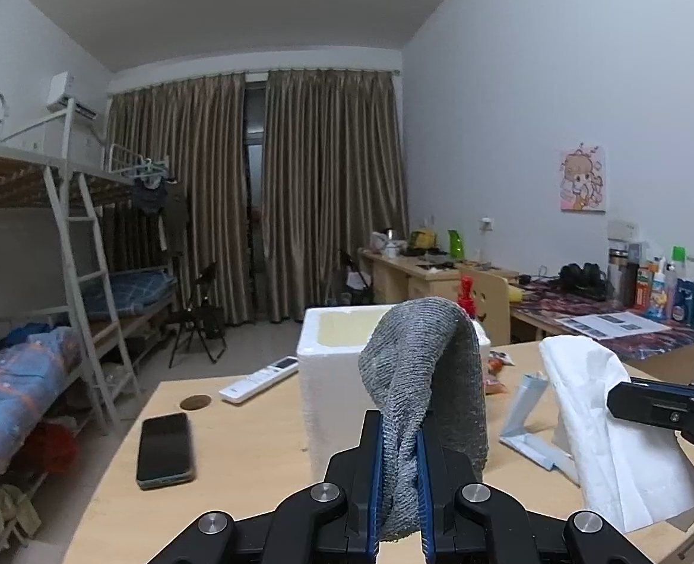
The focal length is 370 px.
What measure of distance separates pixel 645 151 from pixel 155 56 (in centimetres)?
443.8

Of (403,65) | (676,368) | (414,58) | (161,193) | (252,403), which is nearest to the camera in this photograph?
(252,403)

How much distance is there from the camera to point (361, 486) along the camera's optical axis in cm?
7.7

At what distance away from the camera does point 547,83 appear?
4.973ft

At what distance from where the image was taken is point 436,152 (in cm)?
305.8

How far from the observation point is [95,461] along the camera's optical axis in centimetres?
136.9

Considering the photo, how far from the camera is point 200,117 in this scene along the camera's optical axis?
3.424m

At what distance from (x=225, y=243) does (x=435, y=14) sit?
3.094 metres

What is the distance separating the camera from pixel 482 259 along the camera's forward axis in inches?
93.06

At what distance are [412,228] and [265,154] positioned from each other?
1.739 metres

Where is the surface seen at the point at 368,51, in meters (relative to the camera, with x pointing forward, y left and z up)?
(3.654, -0.148, 2.702)

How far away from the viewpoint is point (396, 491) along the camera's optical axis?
92mm

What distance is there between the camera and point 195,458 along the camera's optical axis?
40.4 centimetres

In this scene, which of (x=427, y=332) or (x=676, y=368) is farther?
(x=676, y=368)

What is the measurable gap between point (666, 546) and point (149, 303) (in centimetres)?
336.1

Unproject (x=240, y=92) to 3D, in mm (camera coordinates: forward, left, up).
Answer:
(3480, 1199, 2065)

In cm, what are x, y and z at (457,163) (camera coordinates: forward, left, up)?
(266.6, -83.0, 94.4)

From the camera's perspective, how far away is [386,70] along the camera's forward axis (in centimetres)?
371.7

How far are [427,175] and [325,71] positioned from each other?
1.715 meters

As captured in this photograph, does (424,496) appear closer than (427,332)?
Yes

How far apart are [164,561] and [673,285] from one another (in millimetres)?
1400

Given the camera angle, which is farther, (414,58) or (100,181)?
(414,58)

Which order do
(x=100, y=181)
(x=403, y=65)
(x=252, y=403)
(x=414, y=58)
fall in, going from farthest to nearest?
(x=403, y=65), (x=414, y=58), (x=100, y=181), (x=252, y=403)
